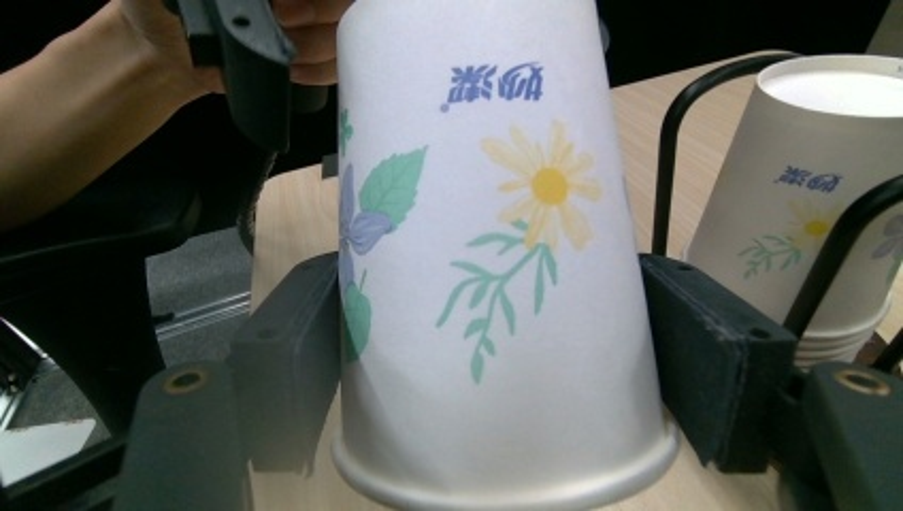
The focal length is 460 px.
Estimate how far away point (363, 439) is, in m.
0.067
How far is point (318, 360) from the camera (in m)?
0.068
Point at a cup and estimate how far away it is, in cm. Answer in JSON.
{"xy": [480, 213], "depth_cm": 6.0}
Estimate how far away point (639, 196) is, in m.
0.342
